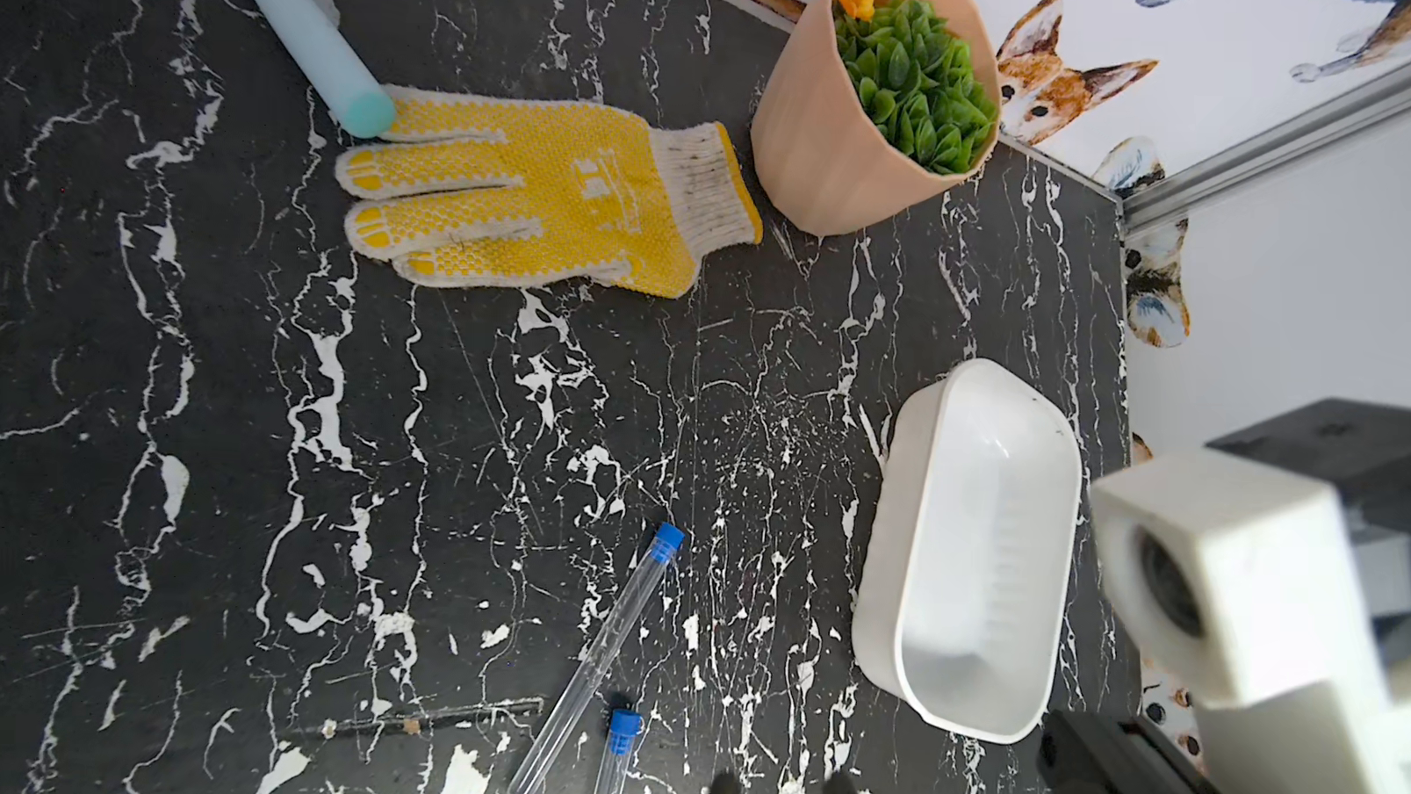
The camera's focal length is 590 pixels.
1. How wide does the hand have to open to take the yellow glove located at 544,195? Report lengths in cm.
approximately 10.5 centimetres
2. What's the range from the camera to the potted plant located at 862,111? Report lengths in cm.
approximately 31.2 centimetres
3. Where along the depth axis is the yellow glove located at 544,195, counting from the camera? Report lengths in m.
approximately 0.328 metres
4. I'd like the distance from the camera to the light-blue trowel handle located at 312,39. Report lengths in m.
approximately 0.272 metres
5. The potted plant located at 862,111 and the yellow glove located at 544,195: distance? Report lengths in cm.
approximately 17.9 centimetres
